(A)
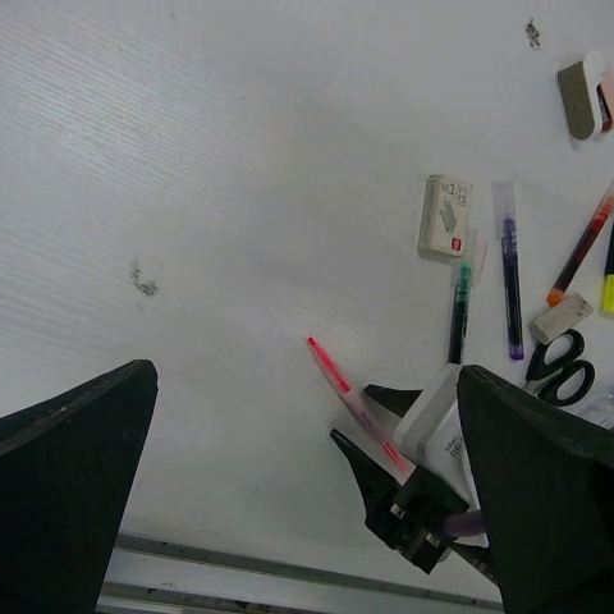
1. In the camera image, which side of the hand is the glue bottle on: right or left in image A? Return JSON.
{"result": "right"}
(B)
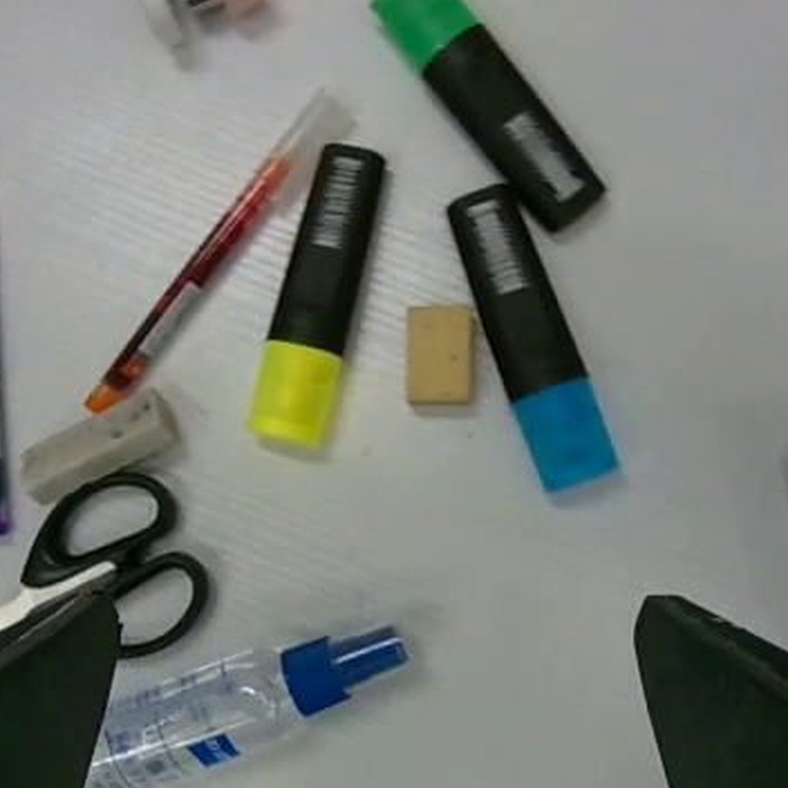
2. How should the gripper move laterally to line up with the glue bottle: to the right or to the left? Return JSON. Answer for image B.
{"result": "left"}
